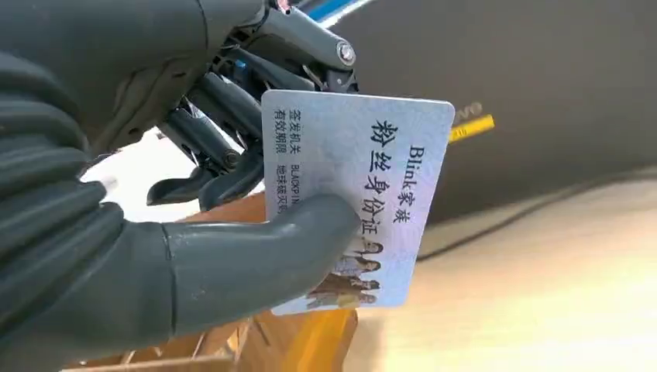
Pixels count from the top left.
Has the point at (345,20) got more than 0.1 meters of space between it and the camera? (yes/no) Yes.
